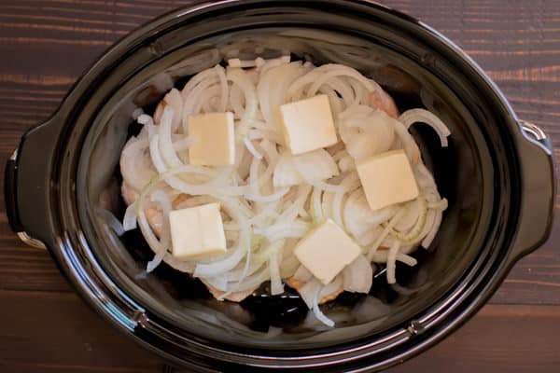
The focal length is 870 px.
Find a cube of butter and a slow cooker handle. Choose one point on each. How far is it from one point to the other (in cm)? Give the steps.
Cube of butter: pixel (327, 251), depth ≈ 65.2 cm
Slow cooker handle: pixel (534, 189), depth ≈ 59.2 cm
Gap across the image ≈ 14.6 cm
Depth gap = 65.2 - 59.2 = 6.0 cm
Distance = sqrt(gap across the image^2 + depth gap^2) = sqrt(14.6^2 + 6.0^2) = 15.8 cm
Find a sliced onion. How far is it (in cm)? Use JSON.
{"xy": [315, 166], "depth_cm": 66.4}
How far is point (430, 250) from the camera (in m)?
0.67
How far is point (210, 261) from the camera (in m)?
0.66
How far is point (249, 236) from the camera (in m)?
0.66
